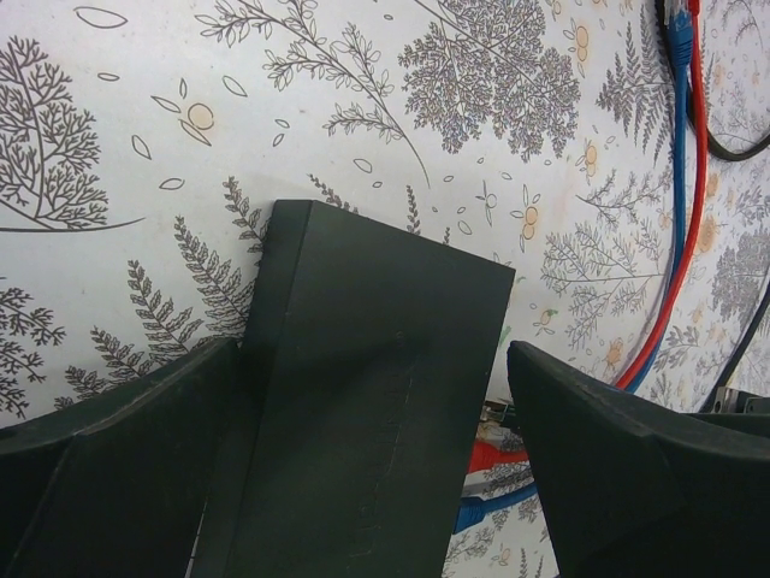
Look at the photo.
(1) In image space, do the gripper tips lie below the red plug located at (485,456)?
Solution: No
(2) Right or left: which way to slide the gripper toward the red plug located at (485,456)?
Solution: Right
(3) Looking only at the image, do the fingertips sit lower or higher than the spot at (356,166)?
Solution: Lower
